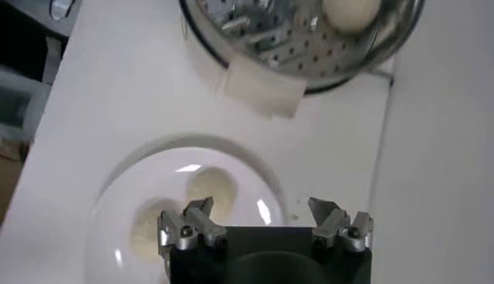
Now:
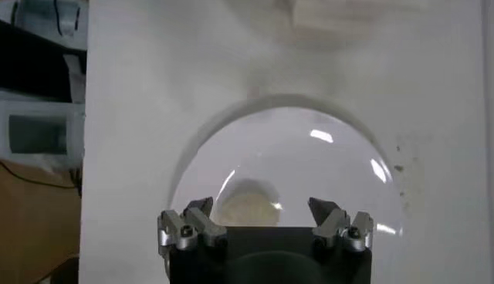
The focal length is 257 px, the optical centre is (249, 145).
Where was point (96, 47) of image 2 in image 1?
[71, 61]
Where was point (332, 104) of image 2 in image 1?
[254, 155]
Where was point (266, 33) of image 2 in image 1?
[216, 86]
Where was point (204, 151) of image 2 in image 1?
[136, 168]
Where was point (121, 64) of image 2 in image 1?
[88, 80]
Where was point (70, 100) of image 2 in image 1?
[41, 80]
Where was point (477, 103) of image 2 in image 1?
[366, 180]
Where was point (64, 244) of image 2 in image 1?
out of view
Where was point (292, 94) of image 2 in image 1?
[223, 139]
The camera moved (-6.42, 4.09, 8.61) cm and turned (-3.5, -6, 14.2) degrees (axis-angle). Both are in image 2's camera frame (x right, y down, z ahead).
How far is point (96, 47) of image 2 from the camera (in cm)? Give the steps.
Match in image 1: (71, 61)
Lens distortion: small
Without the rotation = (71, 61) rotated by (3.5, 6, -14.2) degrees = (90, 91)
Parallax in y = 91 − 47 = 44 px
Pixels from centre = 91 − 145 = -54 px
Depth = (focal length × move down − pixels from centre × move ahead) ÷ parallax = (257 × 4.09 − (-54) × 8.61) ÷ 44 = (1051.13 − (-464.94)) ÷ 44 = 1516.07 ÷ 44 = 34.5 cm
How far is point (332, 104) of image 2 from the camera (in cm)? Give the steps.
Match in image 1: (254, 155)
Lens distortion: small
Without the rotation = (254, 155) rotated by (3.5, 6, -14.2) degrees = (281, 135)
Parallax in x = 281 − 332 = -51 px
Pixels from centre = 281 − 249 = 32 px
Depth = (focal length × move right − pixels from centre × move ahead) ÷ parallax = (257 × (-6.42) − 32 × 8.61) ÷ (-51) = (-1649.94 − 275.52) ÷ (-51) = -1925.46 ÷ (-51) = 37.8 cm
